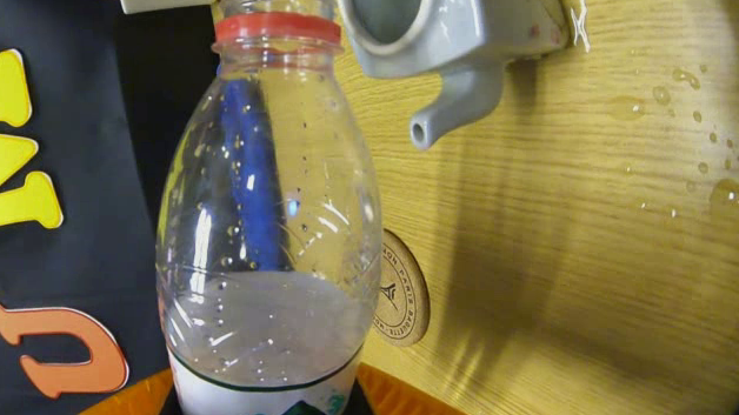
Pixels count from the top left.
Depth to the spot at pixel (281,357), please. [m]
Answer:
approximately 0.081 m
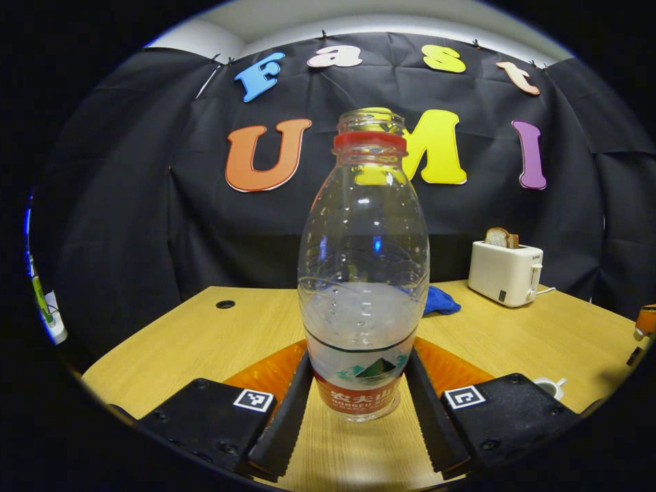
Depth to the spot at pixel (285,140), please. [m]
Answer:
approximately 0.555 m
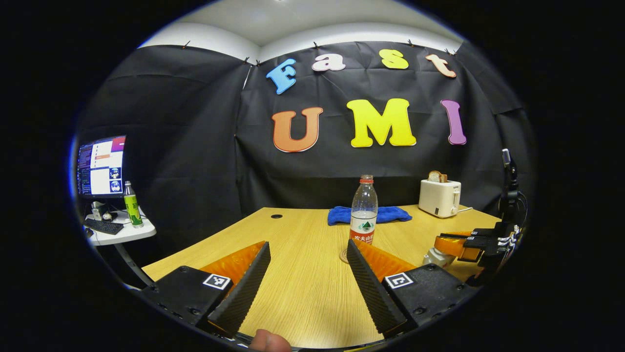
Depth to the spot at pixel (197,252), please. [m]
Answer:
approximately 0.291 m
